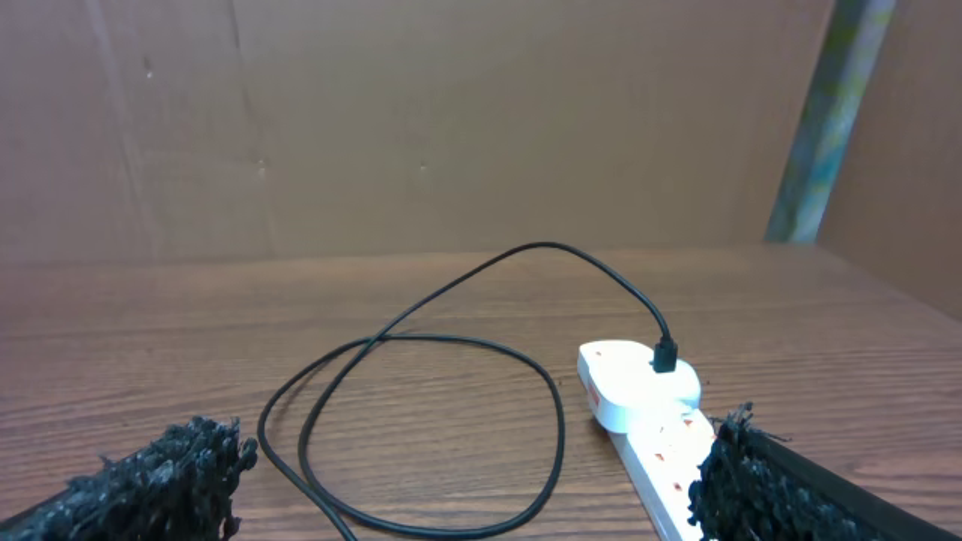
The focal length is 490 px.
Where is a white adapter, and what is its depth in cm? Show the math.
Pixel: (642, 400)
Endpoints: (617, 451), (705, 419)
Span in the image = √((705 - 617)² + (451 - 419)²) = 94 px
True span ≈ 6.1 cm
Depth = focal length × true span / span in the image = 490 × 6.1 / 94 = 31.8 cm
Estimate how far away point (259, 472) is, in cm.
31.7
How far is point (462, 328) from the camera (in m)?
0.47
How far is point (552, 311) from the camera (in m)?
0.51
